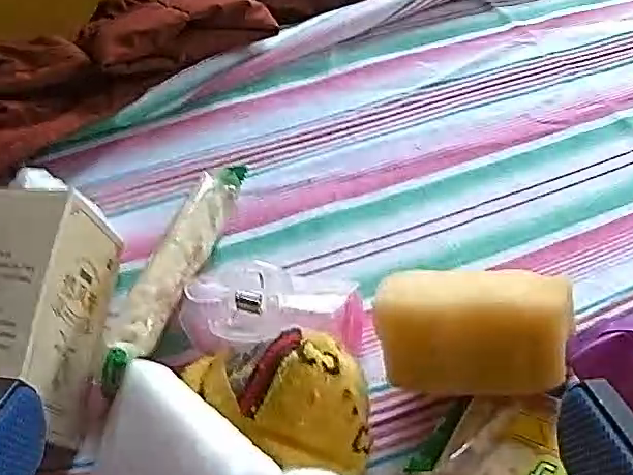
<question>If you swept your gaze across the photo from one side edge to the other, which edge, left or right, should you start from to reach the yellow sponge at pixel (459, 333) as early as possible?</question>
<answer>right</answer>
<question>If the yellow sponge were pushed directly away from the centre of the photo, which way would it move in the image, right or left?</question>
<answer>right</answer>
